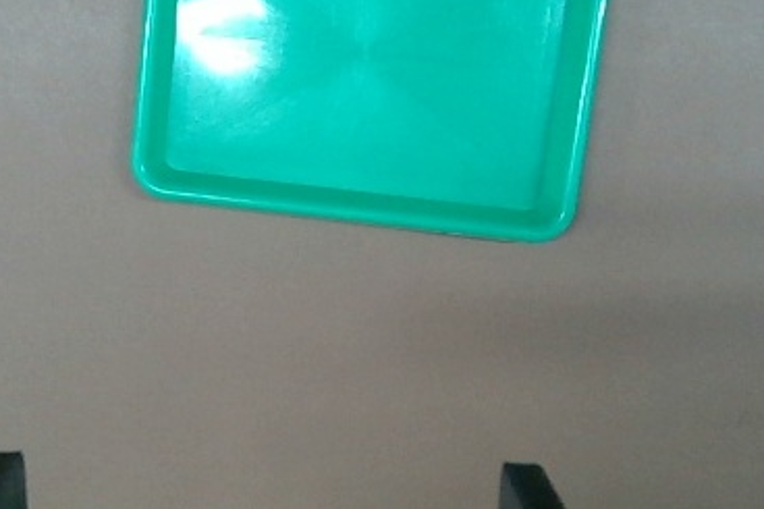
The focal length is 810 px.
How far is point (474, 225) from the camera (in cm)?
60.9
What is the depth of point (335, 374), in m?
0.652
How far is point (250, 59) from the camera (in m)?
0.620
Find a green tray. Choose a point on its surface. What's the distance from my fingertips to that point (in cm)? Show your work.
Where the fingertips would meet: pixel (263, 508), depth ≈ 16.4 cm
Green tray: pixel (370, 50), depth ≈ 61.6 cm
Ahead = object depth - fingertip depth = 61.6 - 16.4 = 45.2 cm
Right of the fingertips ≈ 5.4 cm
Down from the fingertips ≈ -17.9 cm
Total distance = √(ahead² + right² + down²) = √(45.2² + 5.4² + (-17.9)²) = 48.9 cm
